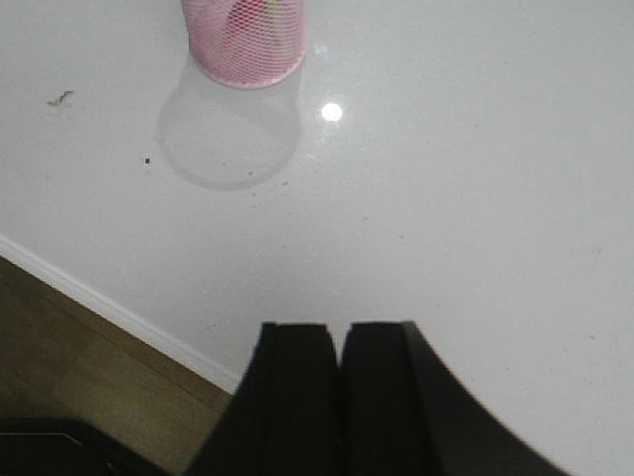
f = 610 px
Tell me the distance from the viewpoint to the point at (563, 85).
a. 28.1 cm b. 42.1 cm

b

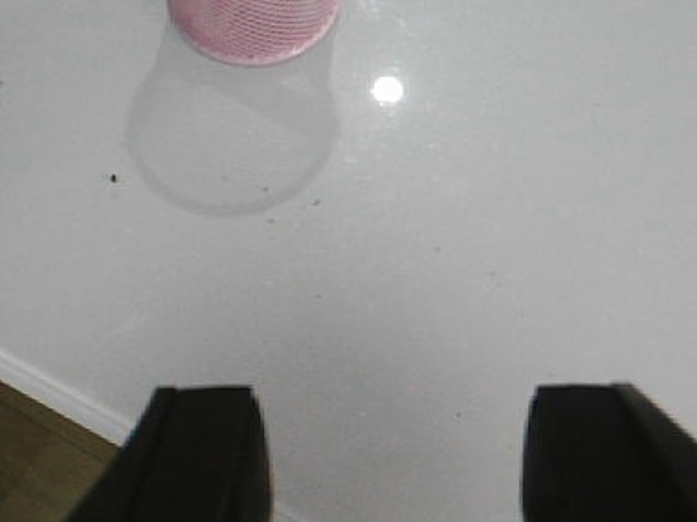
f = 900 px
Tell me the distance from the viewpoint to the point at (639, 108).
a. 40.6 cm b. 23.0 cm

a

